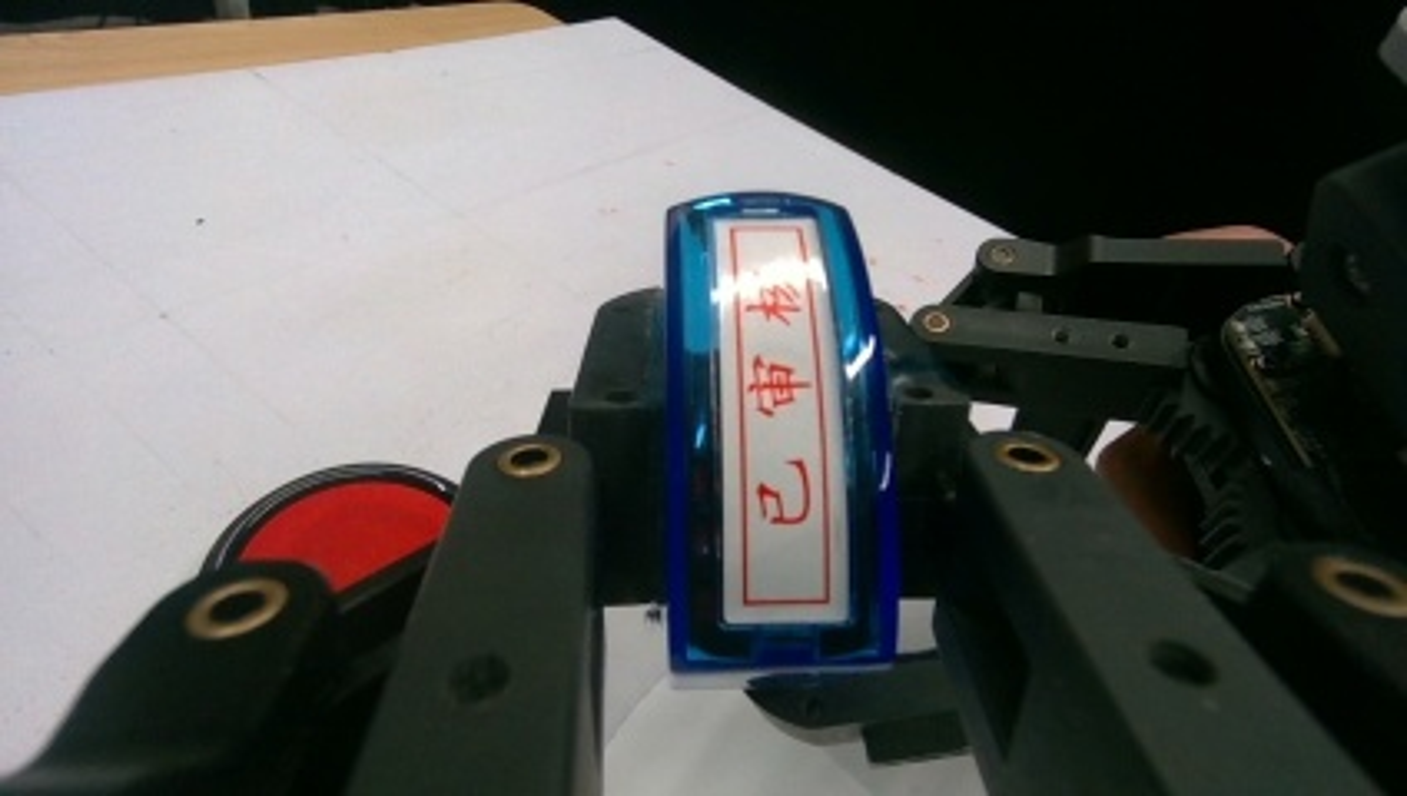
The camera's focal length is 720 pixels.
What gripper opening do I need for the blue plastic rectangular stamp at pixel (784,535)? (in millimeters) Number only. 25
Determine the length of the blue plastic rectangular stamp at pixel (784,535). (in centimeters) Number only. 5.9
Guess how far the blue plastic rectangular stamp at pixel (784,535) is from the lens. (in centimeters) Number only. 7.9
